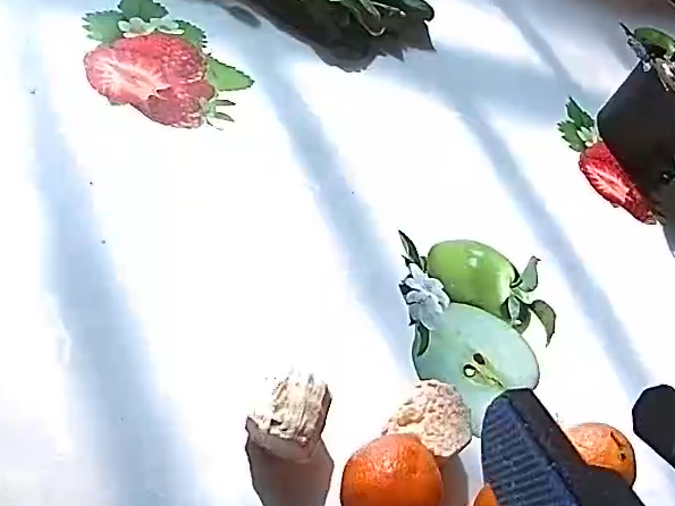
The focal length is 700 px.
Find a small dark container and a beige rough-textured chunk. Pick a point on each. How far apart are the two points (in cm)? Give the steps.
Small dark container: pixel (663, 106), depth: about 33.8 cm
Beige rough-textured chunk: pixel (290, 422), depth: about 18.7 cm
Offset in the image plane: about 25.3 cm
Depth offset = 33.8 - 18.7 = 15.1 cm
Distance = sqrt(offset in the image plane^2 + depth offset^2) = sqrt(25.3^2 + 15.1^2) = 29.5 cm
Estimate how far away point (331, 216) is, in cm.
27.2
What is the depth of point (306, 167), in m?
0.284
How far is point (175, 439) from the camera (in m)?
0.198
